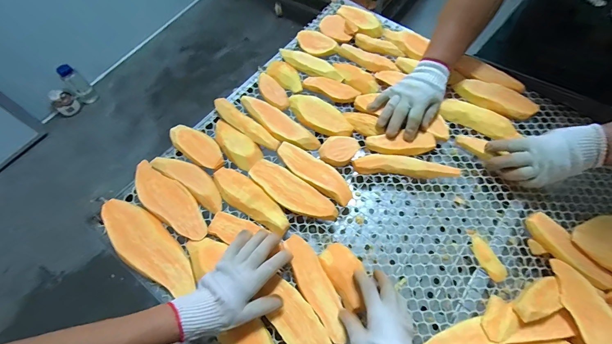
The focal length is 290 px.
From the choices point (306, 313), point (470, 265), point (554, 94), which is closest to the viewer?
point (306, 313)

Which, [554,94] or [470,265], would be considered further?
[554,94]

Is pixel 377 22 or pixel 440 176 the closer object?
pixel 440 176

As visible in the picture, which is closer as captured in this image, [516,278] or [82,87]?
[516,278]

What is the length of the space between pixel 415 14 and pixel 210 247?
6.689ft

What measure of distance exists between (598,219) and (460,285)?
275 mm

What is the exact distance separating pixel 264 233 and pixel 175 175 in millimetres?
210

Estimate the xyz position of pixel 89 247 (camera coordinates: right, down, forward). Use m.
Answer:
(-1.021, 0.355, 1.382)

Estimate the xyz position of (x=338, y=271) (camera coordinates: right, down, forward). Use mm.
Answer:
(53, 163, 479)

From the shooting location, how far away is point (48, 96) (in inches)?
62.61

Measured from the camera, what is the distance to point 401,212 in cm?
56.7

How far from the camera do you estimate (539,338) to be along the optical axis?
419 millimetres

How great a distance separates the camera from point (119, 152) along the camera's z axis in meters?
1.741

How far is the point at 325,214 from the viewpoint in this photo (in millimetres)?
528

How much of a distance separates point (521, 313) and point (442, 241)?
0.144 meters

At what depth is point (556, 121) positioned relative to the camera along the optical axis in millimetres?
604

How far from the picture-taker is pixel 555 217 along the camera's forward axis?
52.5 cm

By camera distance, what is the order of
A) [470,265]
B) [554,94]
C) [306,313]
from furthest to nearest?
[554,94] → [470,265] → [306,313]

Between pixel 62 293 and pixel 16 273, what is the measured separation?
316mm

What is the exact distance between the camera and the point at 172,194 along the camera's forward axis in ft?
1.759

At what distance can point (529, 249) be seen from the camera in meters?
0.499

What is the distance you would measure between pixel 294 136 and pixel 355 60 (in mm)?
260

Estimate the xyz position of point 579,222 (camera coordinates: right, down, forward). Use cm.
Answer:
(48.7, 9.0, 52.0)
